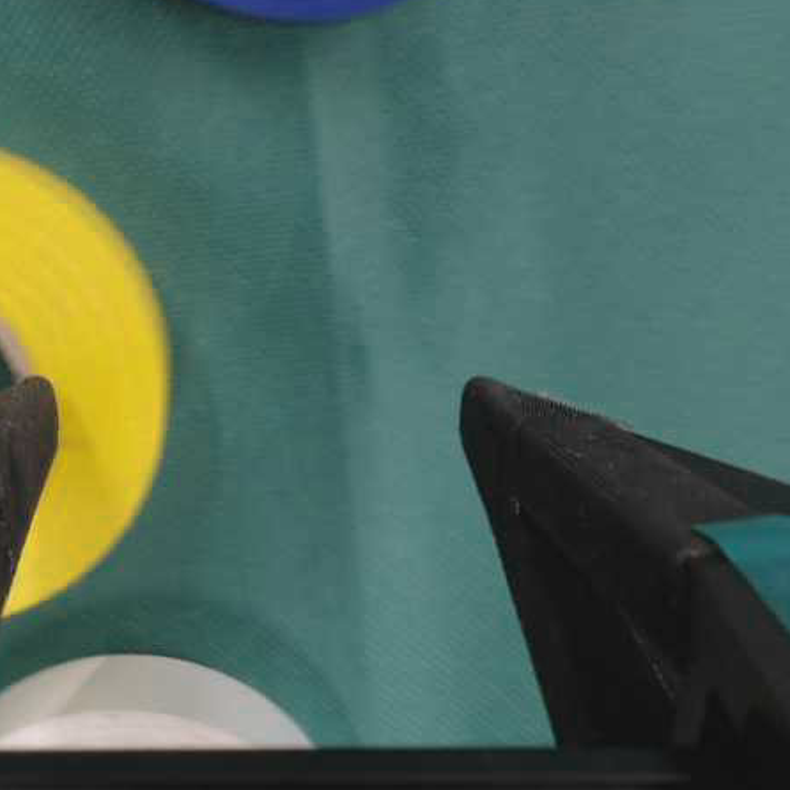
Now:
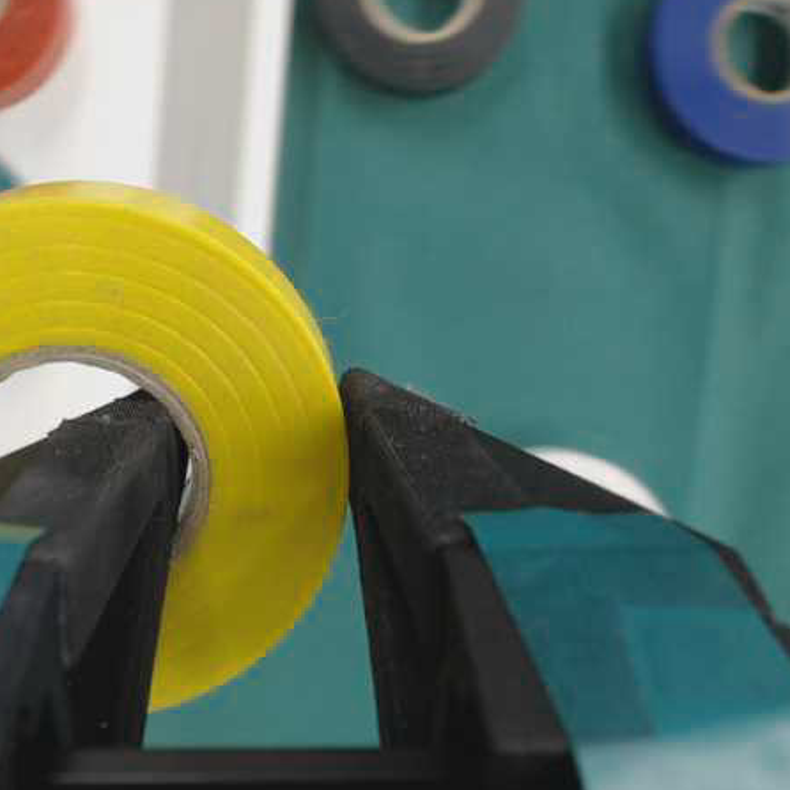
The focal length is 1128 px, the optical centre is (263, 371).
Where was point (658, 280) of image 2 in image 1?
[209, 296]
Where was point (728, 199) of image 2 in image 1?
[314, 94]
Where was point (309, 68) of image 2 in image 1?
out of view
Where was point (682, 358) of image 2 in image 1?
[295, 437]
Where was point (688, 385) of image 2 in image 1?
[317, 484]
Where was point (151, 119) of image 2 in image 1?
out of view
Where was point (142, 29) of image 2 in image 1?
out of view
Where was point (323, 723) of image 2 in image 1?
out of view
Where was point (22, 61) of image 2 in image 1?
out of view
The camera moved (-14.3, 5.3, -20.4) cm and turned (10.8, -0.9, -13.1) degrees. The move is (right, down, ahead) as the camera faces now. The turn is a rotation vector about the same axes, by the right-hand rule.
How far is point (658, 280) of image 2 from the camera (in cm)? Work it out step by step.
Match in image 1: (209, 296)
Lens distortion: small
Without the rotation = (209, 296) rotated by (-10.8, 0.9, 13.1) degrees = (221, 499)
Shift in x = 221 - 658 = -437 px
Pixels from centre = 221 - 263 = -42 px
Depth = (focal length * move right - pixels from centre * move ahead) / shift = (1128 * (-14.3) - (-42) * (-20.4)) / (-437) = (-16130.4 - 856.8) / (-437) = -16987.2 / (-437) = 38.9 cm
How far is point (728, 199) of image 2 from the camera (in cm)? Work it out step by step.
Match in image 1: (314, 94)
Lens distortion: small
Without the rotation = (314, 94) rotated by (-10.8, 0.9, 13.1) degrees = (366, 330)
Shift in x = 366 - 728 = -362 px
Pixels from centre = 366 - 263 = 103 px
Depth = (focal length * move right - pixels from centre * move ahead) / shift = (1128 * (-14.3) - 103 * (-20.4)) / (-362) = (-16130.4 - (-2101.2)) / (-362) = -14029.2 / (-362) = 38.8 cm
